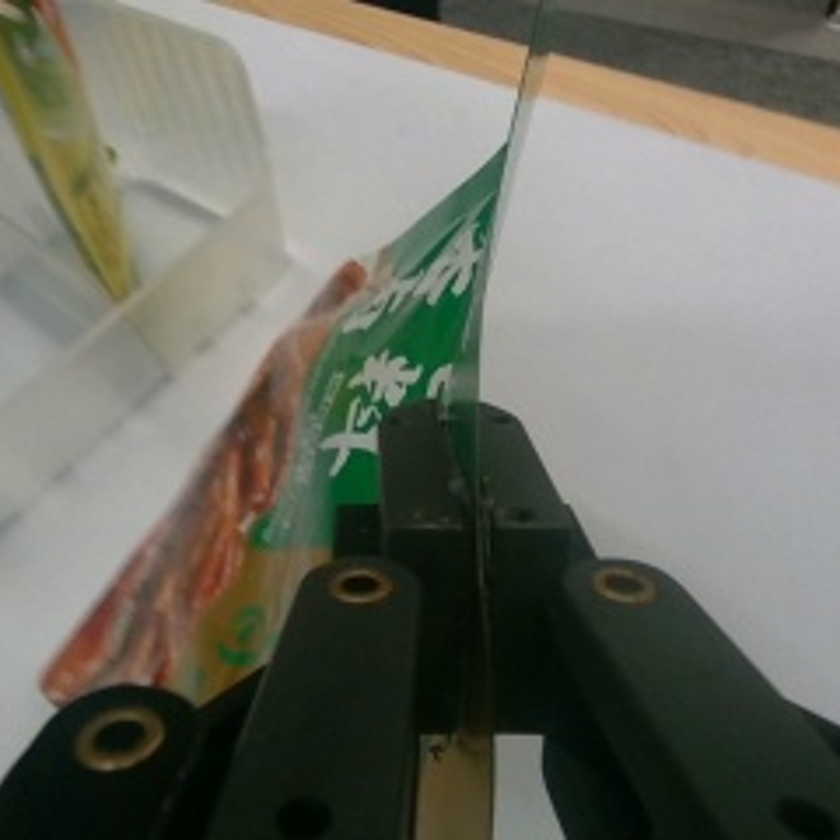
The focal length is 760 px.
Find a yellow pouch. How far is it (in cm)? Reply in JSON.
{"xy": [57, 141], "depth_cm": 22.5}
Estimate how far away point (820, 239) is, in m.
0.293
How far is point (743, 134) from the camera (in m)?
0.361
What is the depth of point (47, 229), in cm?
37.2
